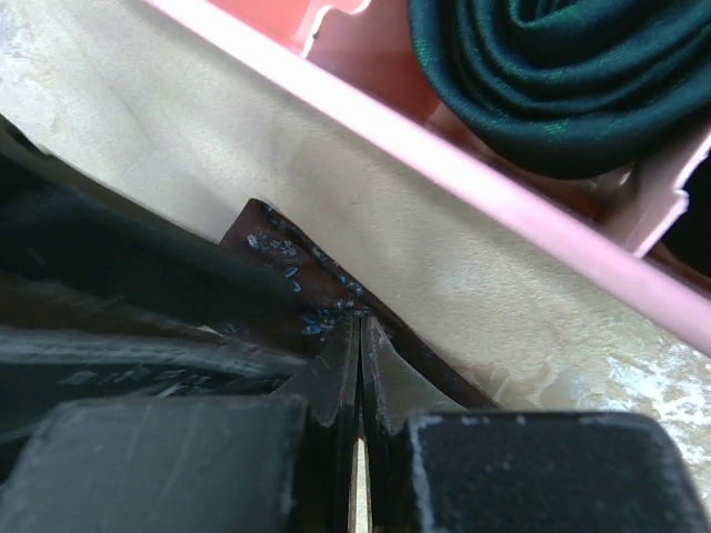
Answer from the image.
farther one between point column 464, row 102 and point column 157, row 191: point column 157, row 191
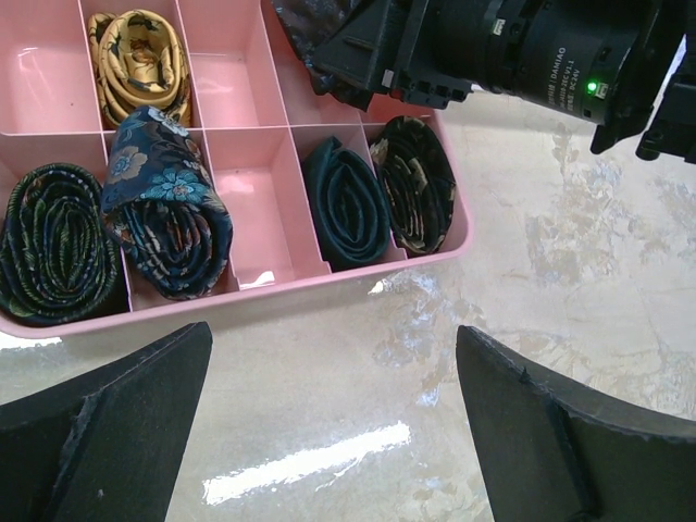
farther one between point column 486, row 415 and point column 232, row 202: point column 232, row 202
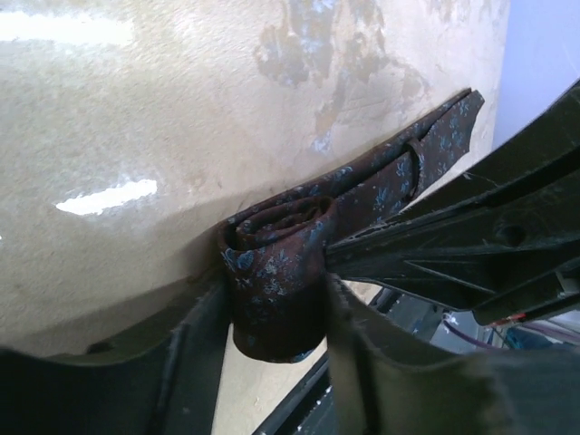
farther one between point column 363, row 161 and point column 229, row 227: point column 363, row 161
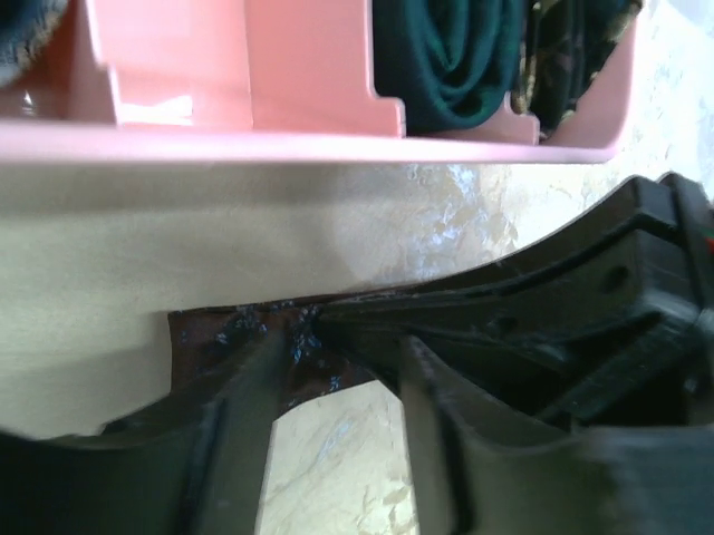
farther one between point column 648, row 137 and point column 215, row 116: point column 648, row 137
